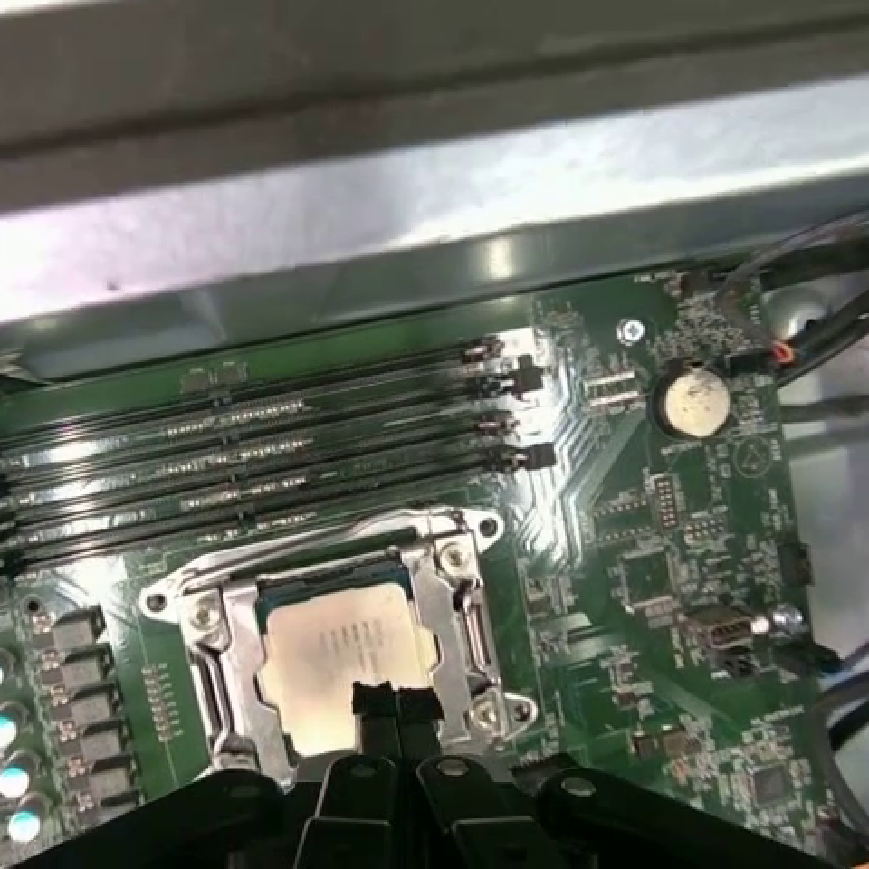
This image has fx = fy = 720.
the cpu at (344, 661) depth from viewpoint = 7.7 inches.
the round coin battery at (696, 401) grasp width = 0.9 inches.
